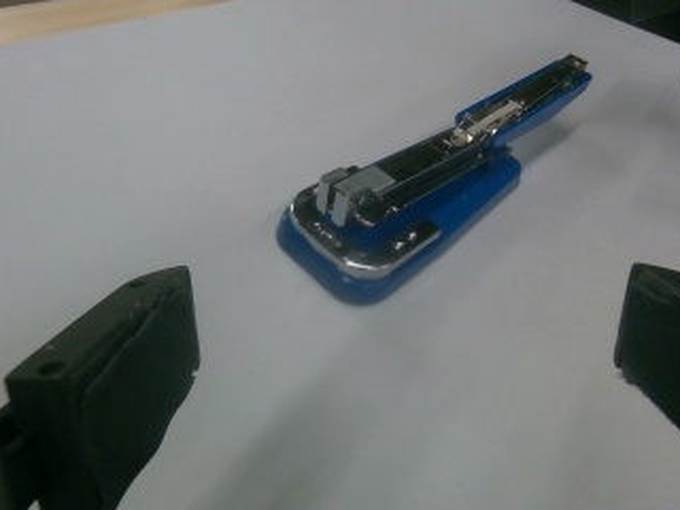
Question: Tell me how far into the scene point <37, 285> sits, measured from the camera.
Answer: 0.171 m.

Question: what is distance of point <549, 88> to the camera
Answer: 0.255 m.

Question: Report the depth value at point <530, 355>.
Answer: 0.175 m.

Question: Which one is deeper in the image, point <86, 256> or point <636, 230>?
Answer: Point <636, 230>.

Question: how far between point <530, 355> and point <636, 230>
Answer: 0.114 m.

Question: Estimate the camera's range to point <122, 217>.
Answer: 0.198 m.

Question: Find the distance between point <617, 379> and the camera.
Answer: 0.173 m.

Question: Let me check the distance from point <549, 88> to point <37, 285>.
Answer: 0.265 m.

